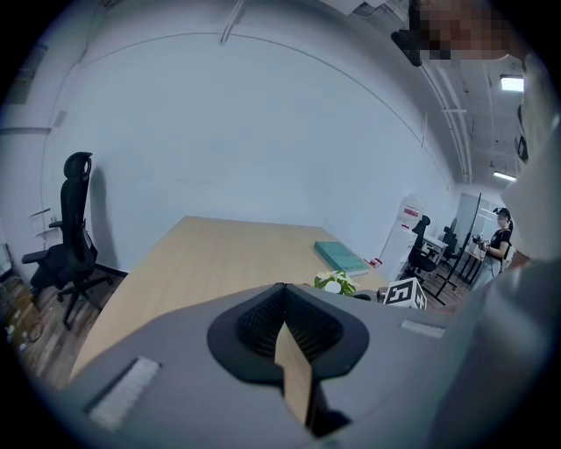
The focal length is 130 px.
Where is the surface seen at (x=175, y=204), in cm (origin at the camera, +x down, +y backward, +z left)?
(-11.9, -72.7, 68.1)

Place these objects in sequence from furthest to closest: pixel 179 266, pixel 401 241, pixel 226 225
pixel 401 241 > pixel 226 225 > pixel 179 266

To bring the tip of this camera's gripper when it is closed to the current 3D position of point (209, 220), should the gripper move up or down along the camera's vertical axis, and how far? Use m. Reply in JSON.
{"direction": "up", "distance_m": 0.069}

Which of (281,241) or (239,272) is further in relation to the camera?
(281,241)

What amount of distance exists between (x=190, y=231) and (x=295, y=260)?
52.2 centimetres

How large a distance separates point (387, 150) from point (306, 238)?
127.1cm

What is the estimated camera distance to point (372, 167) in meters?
1.044

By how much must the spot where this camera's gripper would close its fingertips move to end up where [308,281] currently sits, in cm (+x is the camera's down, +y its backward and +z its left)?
(15.3, -32.5, -9.1)

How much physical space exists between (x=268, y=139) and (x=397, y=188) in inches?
61.45

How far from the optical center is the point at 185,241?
0.497 meters

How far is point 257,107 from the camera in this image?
65.7cm

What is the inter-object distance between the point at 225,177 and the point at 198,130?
339 millimetres

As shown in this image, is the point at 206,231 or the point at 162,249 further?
the point at 206,231

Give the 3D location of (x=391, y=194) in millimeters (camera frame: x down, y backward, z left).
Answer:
(-333, -1248, -1275)

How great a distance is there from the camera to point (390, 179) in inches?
45.93

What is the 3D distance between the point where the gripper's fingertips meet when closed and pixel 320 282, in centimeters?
21.2

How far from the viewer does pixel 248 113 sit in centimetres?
66.0

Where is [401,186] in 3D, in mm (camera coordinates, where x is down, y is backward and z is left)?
(-455, -1269, -1499)

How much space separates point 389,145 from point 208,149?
5.337ft

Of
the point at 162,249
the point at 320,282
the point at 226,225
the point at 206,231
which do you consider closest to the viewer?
the point at 320,282

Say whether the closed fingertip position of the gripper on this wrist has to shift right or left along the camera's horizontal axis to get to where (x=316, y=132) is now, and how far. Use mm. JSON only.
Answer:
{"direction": "right", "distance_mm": 247}

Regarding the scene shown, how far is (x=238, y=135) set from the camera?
698mm

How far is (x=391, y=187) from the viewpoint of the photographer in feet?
3.971

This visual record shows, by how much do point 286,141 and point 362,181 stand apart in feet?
2.540

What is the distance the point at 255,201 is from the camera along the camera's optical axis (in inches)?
34.36

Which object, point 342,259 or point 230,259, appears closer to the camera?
point 230,259

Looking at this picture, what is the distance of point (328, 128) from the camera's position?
0.818 meters
